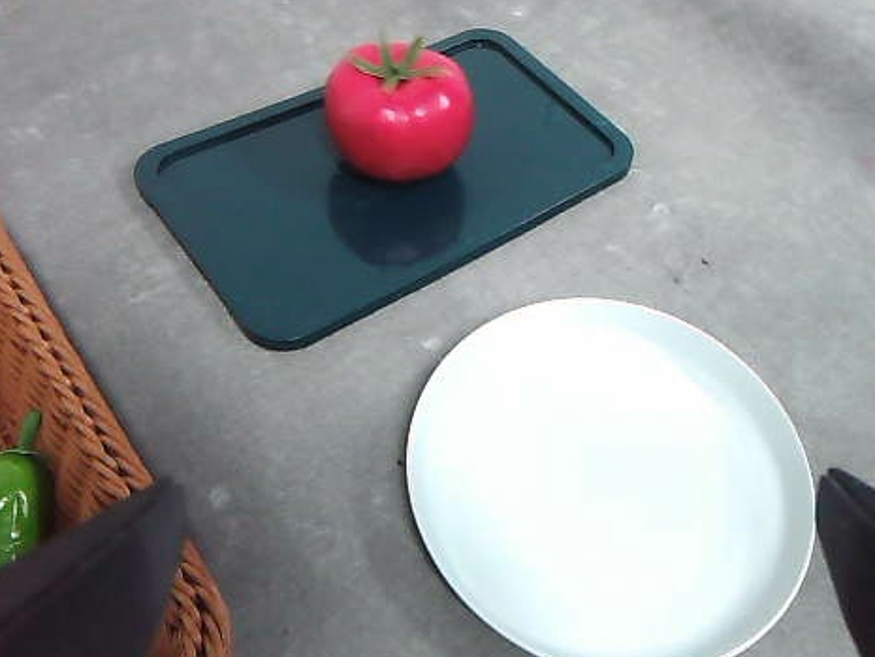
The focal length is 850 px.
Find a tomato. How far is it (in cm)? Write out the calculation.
Location: (397, 98)
Edge pixels: (326, 119), (473, 102)
Size in the image = sqrt((473 - 326)**2 + (119 - 102)**2) = 148 px
True size ~ 8.4 cm
Distance = focal length * true size / size in the image = 850 * 8.4 / 148 = 48.2 cm
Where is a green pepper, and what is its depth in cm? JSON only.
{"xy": [4, 516], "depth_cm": 32.1}
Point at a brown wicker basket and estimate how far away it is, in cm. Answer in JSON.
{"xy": [12, 362], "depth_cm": 36.3}
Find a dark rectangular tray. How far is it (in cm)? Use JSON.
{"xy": [305, 243], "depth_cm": 47.0}
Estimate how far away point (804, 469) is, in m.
0.398
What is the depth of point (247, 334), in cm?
42.8
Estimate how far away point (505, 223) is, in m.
0.495
